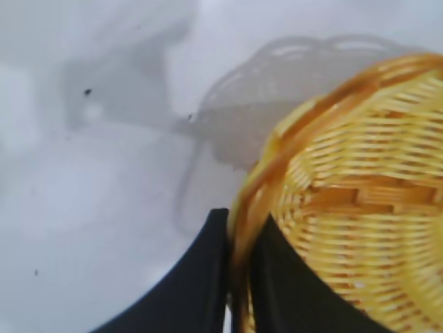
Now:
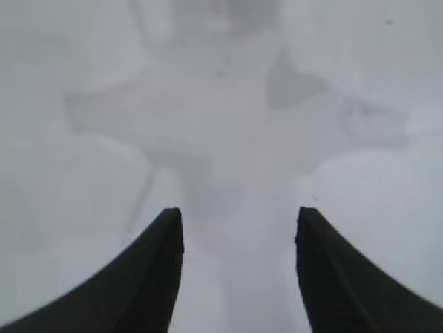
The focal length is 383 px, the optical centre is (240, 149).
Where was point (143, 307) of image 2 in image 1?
on the gripper
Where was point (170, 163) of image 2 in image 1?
out of view
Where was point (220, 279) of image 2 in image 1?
out of view
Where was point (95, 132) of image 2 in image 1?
out of view
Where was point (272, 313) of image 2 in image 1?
out of view
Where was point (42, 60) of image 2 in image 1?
out of view
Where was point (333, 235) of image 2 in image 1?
on the gripper
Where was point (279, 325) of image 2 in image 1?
out of view
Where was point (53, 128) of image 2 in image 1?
out of view
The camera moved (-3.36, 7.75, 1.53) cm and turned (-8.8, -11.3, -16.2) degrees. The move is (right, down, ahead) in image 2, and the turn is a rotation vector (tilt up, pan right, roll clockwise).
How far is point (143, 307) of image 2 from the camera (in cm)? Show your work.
Match in image 1: it moves with the camera, so can't triangulate
Estimated depth ≈ 8.0 cm
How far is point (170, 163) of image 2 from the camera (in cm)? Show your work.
Match in image 1: out of view, so can't triangulate
Estimated depth ≈ 21.3 cm
